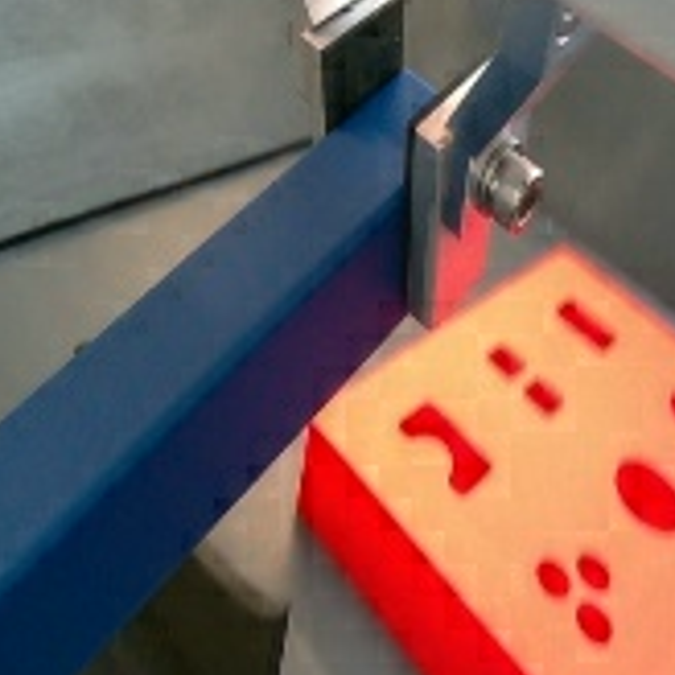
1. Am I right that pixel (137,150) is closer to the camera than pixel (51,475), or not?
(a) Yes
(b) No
(b)
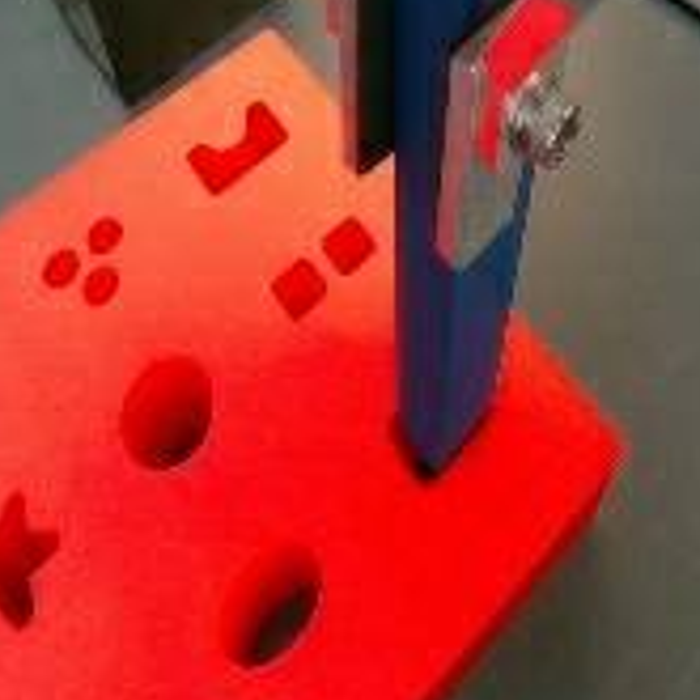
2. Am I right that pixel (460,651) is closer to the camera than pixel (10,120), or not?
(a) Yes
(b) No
(a)
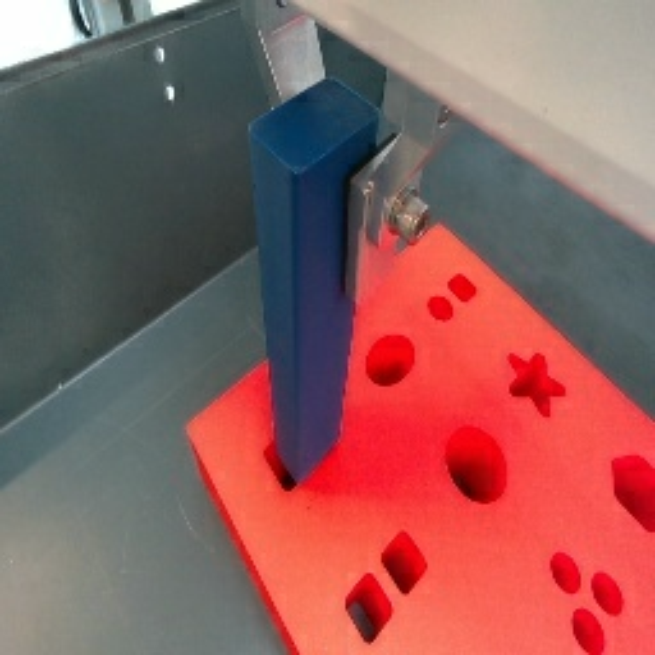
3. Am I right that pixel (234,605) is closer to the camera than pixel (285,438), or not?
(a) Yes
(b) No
(b)
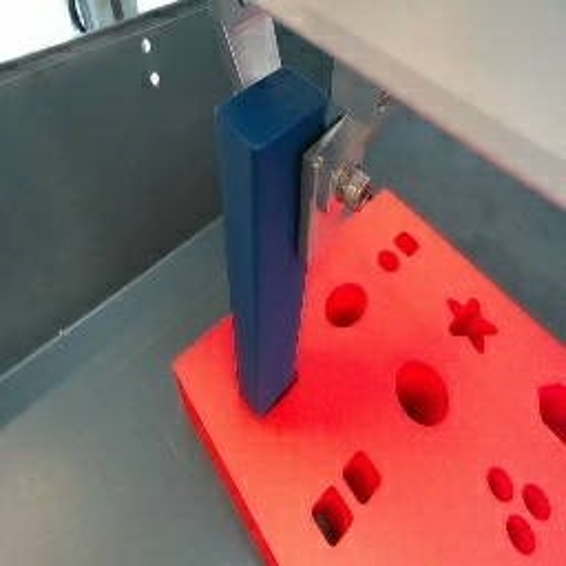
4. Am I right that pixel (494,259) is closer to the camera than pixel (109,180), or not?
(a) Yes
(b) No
(b)
